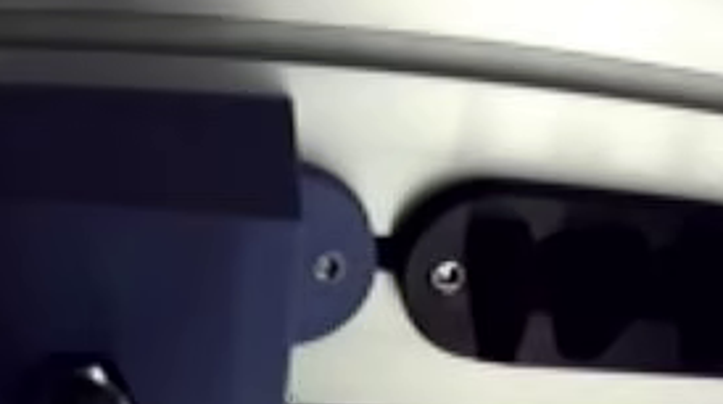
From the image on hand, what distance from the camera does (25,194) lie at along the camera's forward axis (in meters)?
0.165

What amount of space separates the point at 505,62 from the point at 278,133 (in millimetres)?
63

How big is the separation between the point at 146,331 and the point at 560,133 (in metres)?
0.116

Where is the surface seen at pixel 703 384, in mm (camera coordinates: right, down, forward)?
(97, 49, 272)

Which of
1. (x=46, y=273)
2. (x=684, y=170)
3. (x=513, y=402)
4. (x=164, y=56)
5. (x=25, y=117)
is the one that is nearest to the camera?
(x=46, y=273)

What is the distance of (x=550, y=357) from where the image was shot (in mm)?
219

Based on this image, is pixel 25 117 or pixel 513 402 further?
pixel 513 402

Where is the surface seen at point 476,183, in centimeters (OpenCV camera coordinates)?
(2.7, -0.5, 24.1)

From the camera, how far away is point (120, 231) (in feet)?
0.537

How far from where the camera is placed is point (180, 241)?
165 millimetres

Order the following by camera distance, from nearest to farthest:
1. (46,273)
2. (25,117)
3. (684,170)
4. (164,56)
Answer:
(46,273), (25,117), (164,56), (684,170)

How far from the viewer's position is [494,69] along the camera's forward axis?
0.238 meters

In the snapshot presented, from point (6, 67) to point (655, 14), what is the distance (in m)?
0.151

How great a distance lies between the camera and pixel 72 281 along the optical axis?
16.6 centimetres

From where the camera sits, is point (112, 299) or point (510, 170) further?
point (510, 170)

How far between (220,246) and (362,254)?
0.075 m

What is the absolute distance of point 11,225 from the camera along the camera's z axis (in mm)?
161

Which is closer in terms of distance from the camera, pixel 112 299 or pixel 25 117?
pixel 112 299

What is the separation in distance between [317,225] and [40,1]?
81mm

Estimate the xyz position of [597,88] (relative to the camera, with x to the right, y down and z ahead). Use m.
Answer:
(0.057, -0.028, 0.241)

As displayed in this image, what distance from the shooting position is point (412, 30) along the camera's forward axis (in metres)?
0.226

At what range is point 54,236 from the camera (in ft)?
0.534

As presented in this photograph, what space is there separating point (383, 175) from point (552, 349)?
0.057m
